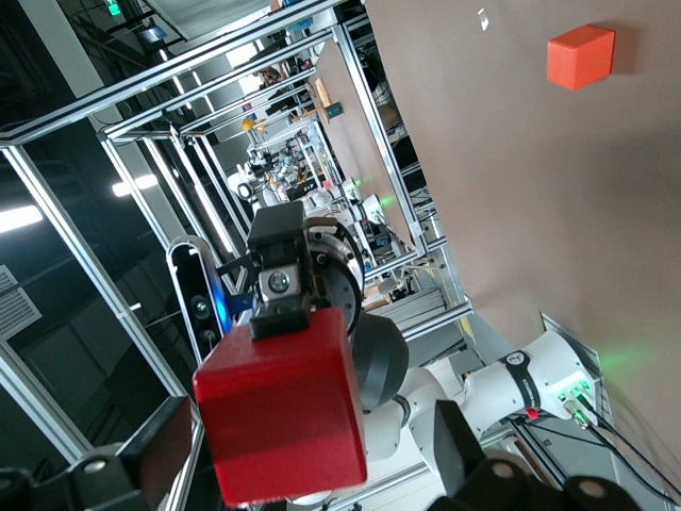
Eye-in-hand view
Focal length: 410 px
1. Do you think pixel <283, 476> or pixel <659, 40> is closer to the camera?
Pixel <283, 476>.
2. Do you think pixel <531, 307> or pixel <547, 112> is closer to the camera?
Pixel <547, 112>.
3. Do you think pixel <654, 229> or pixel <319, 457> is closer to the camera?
Pixel <319, 457>.
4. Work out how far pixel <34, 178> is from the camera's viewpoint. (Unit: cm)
About 147.7 centimetres.
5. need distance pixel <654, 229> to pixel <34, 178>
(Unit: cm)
About 181.0 centimetres.
